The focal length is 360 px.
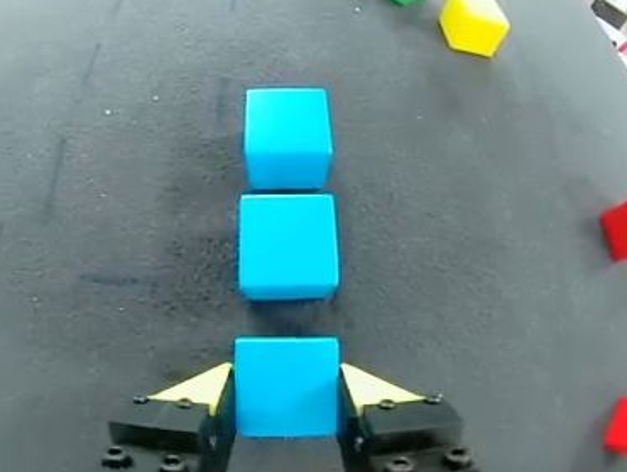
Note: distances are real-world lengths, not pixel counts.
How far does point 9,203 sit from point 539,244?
271 millimetres

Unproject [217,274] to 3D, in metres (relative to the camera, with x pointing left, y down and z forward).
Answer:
(0.037, 0.015, 0.135)

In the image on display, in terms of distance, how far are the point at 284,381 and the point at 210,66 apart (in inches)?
6.09

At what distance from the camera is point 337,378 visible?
0.100 meters

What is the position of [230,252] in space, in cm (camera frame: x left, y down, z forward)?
(3.3, 0.7, 13.8)

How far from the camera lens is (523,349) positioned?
5.38 inches

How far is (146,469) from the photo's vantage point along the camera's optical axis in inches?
2.17

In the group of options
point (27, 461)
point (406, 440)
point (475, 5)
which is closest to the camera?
point (406, 440)

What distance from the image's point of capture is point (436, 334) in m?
0.136

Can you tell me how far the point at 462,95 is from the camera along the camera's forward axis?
176mm

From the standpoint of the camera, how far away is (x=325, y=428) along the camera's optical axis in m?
0.094

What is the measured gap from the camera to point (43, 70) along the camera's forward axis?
160 mm

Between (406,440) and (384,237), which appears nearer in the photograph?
(406,440)

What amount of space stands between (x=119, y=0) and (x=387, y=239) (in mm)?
238

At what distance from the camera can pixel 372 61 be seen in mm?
176

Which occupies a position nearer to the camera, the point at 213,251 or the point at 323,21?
the point at 213,251

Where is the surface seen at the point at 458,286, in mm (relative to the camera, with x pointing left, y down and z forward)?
(-62, 22, 143)

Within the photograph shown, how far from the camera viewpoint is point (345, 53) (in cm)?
17.6

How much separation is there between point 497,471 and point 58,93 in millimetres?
300

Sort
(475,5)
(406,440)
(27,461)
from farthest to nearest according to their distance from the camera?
(475,5) → (27,461) → (406,440)

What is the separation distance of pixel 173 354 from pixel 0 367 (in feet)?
0.307

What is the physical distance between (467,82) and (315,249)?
5.77 inches

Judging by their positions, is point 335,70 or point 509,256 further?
point 335,70
